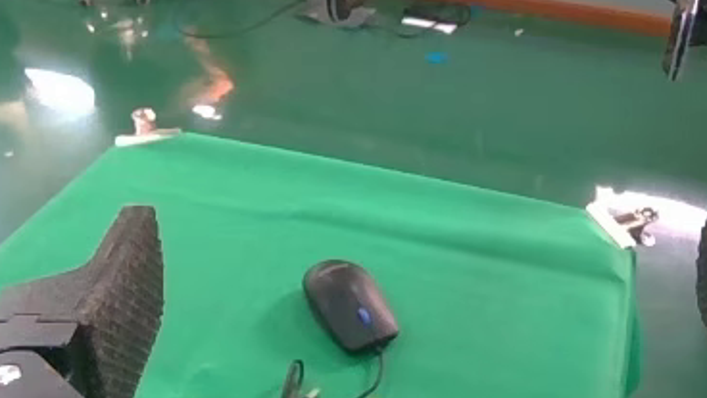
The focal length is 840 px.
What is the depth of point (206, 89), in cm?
274.7
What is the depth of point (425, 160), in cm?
241.7
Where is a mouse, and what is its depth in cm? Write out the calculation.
Position in the image: (352, 310)
Edges: (324, 262), (377, 351)
Apparent size = √((377 − 324)² + (351 − 262)²) = 104 px
Physical size ≈ 9.3 cm
Depth = focal length × physical size ÷ apparent size = 840 × 9.3 ÷ 104 = 75.1 cm
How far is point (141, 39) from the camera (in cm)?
305.0
